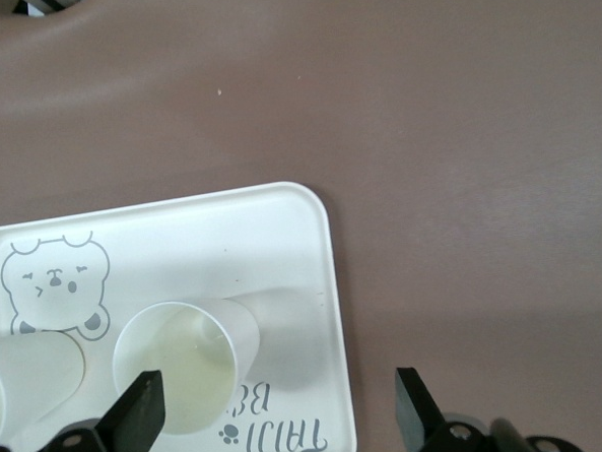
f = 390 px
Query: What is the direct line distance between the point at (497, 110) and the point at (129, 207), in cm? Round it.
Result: 29cm
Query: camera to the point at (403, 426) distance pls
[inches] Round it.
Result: 5in
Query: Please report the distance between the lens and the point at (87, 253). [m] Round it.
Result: 0.33m
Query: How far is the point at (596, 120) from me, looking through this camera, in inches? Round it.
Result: 11in
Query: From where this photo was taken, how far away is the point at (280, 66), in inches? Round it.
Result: 12in
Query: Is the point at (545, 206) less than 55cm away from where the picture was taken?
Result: yes
